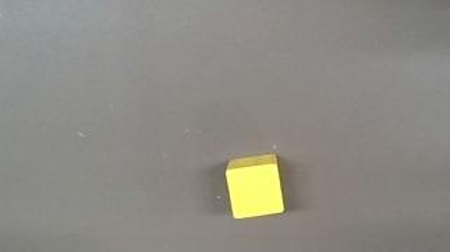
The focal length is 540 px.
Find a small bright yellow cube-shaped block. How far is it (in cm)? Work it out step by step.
Position in the image: (254, 177)
Edges: (228, 190), (280, 182)
Size in pixels = sqrt((280 - 228)^2 + (190 - 182)^2) = 53 px
Physical size: about 5.0 cm
Distance from the camera = focal length * physical size / size in pixels = 540 * 5.0 / 53 = 50.9 cm
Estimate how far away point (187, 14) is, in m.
0.535
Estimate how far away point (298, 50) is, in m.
0.539
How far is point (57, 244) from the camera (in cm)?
57.8
